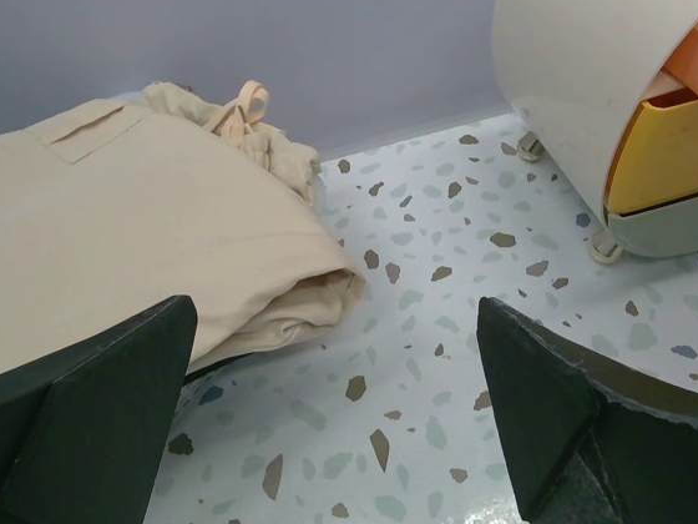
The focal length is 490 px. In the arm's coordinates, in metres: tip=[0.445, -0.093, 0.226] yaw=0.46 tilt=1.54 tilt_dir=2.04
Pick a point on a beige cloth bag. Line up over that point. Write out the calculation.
Beige cloth bag: at (111, 207)
Spot straight below the gripper: (401, 480)
Error right in the picture ≈ -0.156 m
Error up in the picture ≈ 0.124 m
Picture right, in the arm's axes = (cos(yaw), sin(yaw)) = (cos(0.46), sin(0.46)) = (0.896, 0.444)
Picture up, in the arm's axes = (-sin(yaw), cos(yaw)) = (-0.444, 0.896)
Move = error right × picture right + error up × picture up = -0.156 × (0.896, 0.444) + 0.124 × (-0.444, 0.896) = (-0.195, 0.042) m
Goal = tip + move = (0.445, -0.093) + (-0.195, 0.042) = (0.250, -0.051) m
Length of the move = √((-0.195)² + 0.042²) = 0.199 m
Lined up before the move (within 0.02 m)? 0.199 ≥ 0.02, so no
